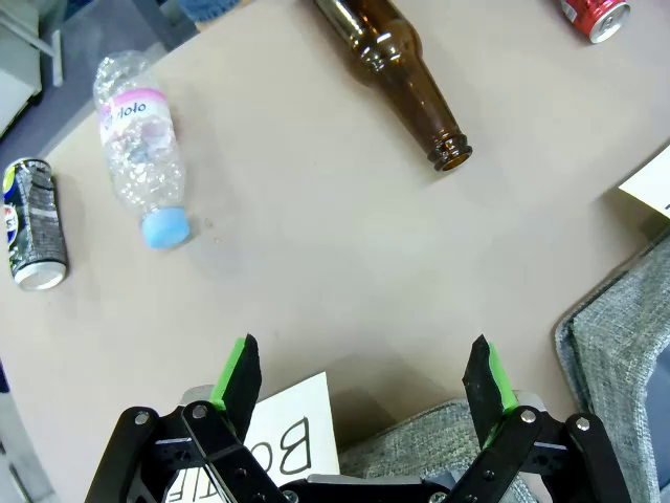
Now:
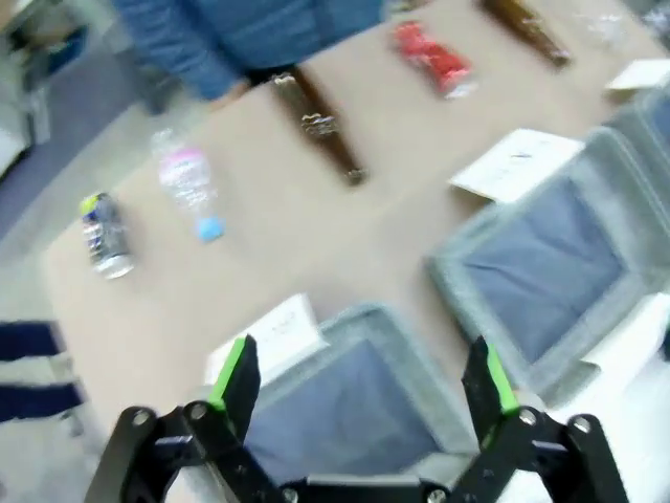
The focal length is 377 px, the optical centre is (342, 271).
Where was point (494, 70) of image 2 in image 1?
out of view
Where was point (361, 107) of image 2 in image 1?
[457, 29]
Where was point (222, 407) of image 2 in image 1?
on the gripper
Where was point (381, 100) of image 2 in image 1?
[492, 23]
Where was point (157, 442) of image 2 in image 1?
on the gripper
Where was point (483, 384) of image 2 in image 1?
on the gripper
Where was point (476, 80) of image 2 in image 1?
[633, 27]
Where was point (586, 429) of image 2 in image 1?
on the gripper
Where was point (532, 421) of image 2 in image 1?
on the gripper
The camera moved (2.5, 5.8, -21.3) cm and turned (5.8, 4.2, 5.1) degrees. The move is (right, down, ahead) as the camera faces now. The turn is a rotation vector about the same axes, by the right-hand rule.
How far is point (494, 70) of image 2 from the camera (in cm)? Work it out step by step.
Same point in image 1: out of view, so can't triangulate
Depth by eye ≈ 44.3 cm
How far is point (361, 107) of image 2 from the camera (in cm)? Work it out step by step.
Same point in image 1: (457, 29)
Lens distortion: too large to triangulate
Depth by eye ≈ 45.4 cm
